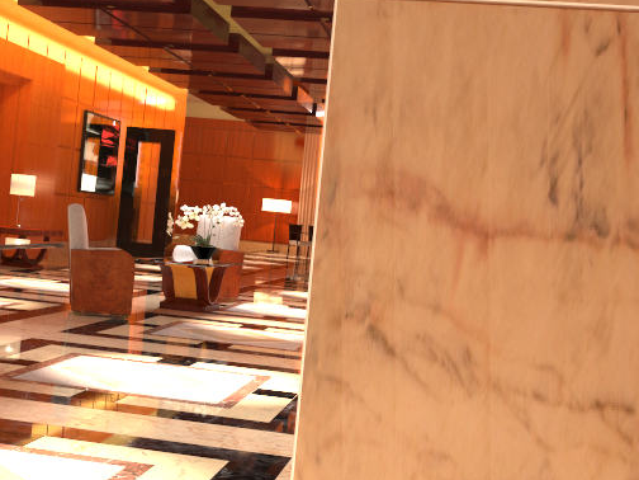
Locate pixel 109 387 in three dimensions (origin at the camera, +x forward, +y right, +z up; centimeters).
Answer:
(609, -115, -81)

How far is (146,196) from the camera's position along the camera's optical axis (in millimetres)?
23928

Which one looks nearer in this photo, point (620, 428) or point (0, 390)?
point (620, 428)

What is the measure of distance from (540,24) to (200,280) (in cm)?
1034

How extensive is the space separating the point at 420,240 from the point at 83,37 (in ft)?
62.6

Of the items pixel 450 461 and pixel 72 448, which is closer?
pixel 450 461

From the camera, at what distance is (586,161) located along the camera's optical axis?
2.84ft

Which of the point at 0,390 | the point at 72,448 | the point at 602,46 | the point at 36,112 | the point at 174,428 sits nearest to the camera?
the point at 602,46

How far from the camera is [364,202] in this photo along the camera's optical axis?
35.0 inches

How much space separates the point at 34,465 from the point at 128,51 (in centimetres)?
1312

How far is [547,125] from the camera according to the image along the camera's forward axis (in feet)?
2.86

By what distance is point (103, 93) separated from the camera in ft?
67.1

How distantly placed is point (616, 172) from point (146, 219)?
77.3 feet

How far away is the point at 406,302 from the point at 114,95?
68.3 ft

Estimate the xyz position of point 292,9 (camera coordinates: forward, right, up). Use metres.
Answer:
(12.73, -0.31, 2.62)

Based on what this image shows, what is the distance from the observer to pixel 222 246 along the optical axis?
13.0m

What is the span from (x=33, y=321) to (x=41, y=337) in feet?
3.11

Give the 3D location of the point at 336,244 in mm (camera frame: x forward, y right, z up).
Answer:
(891, 13, -3)

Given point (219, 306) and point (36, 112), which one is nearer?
point (219, 306)

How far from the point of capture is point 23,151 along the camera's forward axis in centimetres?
1670

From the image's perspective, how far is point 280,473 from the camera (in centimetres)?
450

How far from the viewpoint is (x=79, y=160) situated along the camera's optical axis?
64.0 ft

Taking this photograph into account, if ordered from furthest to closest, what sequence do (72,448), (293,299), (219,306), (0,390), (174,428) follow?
(293,299)
(219,306)
(0,390)
(174,428)
(72,448)
